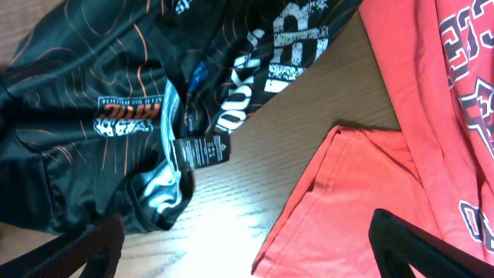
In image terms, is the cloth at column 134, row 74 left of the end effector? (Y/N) Y.
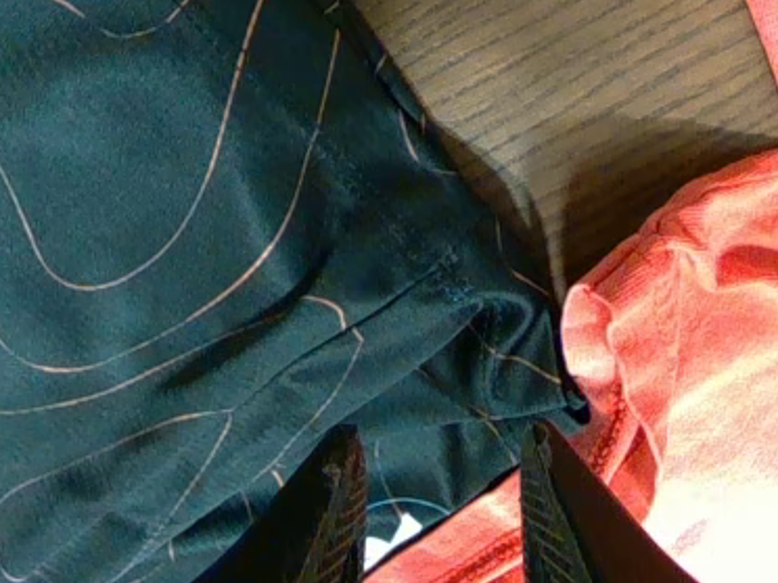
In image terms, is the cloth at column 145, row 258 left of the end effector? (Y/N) Y.
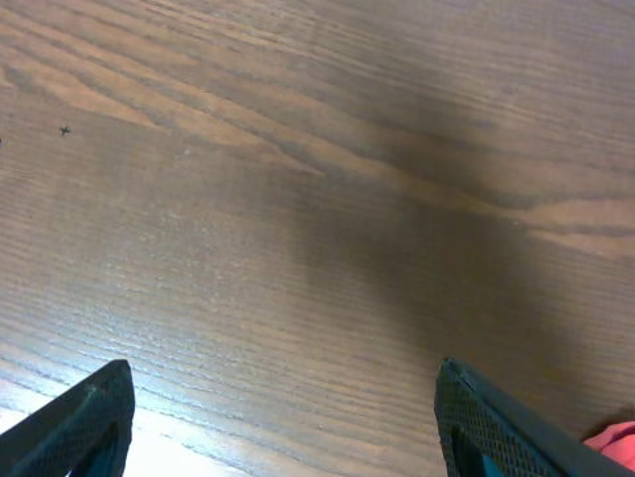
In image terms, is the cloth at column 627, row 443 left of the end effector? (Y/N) N.
